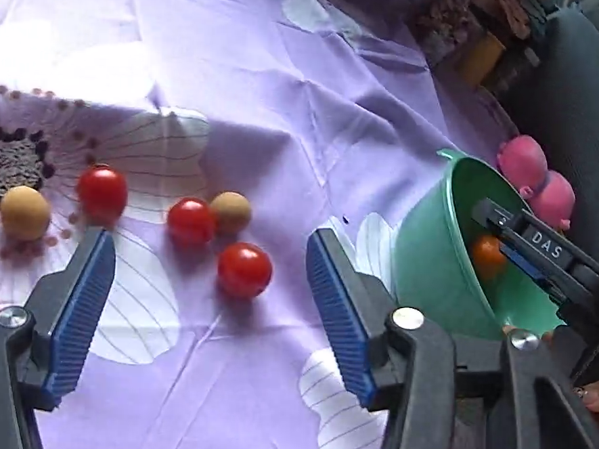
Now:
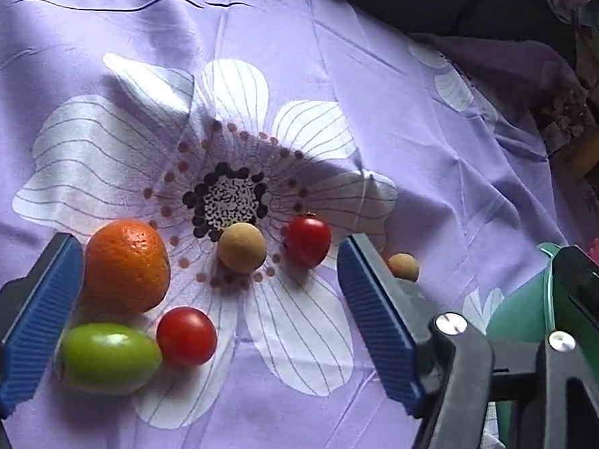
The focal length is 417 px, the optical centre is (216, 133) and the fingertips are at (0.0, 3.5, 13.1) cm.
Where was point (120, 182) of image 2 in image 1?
out of view
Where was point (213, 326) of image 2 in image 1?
out of view
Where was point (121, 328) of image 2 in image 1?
out of view
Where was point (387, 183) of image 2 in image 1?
[194, 117]
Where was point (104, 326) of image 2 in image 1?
out of view
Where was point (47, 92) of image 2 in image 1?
out of view
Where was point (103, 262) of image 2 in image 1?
out of view
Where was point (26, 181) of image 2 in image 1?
out of view
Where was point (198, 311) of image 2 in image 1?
out of view
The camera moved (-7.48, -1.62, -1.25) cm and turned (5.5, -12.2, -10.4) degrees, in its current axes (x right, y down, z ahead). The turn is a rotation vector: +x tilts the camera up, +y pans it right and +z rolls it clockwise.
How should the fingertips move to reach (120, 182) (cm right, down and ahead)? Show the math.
Match in image 1: out of view, so can't triangulate
Estimated depth: about 20.9 cm
Right of the camera = (x - centre x) * depth / focal length = (120 - 216) * 20.9 / 417 = -4.8 cm
Down from the camera = (y - centre y) * depth / focal length = (182 - 133) * 20.9 / 417 = 2.5 cm
From the fingertips = (right, down, depth) - fingertips = (-4.8, 2.5, 20.9) - (0.0, 3.5, 13.1) = (-4.8, -1.0, 7.8) cm
Between the fingers? no
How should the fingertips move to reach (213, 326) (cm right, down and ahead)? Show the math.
Match in image 1: out of view, so can't triangulate
Estimated depth: about 17.4 cm
Right of the camera: about -0.1 cm
Down from the camera: about 8.7 cm
From the fingertips = (right, down, depth) - fingertips = (-0.1, 8.7, 17.4) - (0.0, 3.5, 13.1) = (-0.1, 5.2, 4.3) cm
Between the fingers? no
